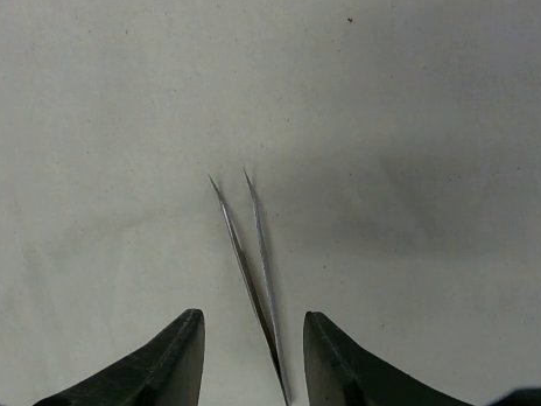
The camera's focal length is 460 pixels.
- the tweezers sideways correction: 8 millimetres right
- fingertips to the tweezers along approach axis: 29 millimetres
